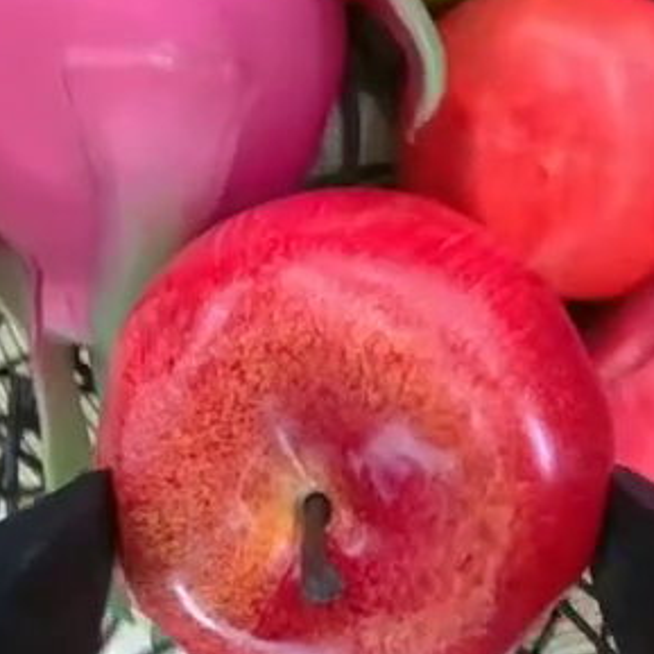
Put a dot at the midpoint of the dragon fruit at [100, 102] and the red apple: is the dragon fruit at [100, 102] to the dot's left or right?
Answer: Left
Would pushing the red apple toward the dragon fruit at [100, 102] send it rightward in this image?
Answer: No
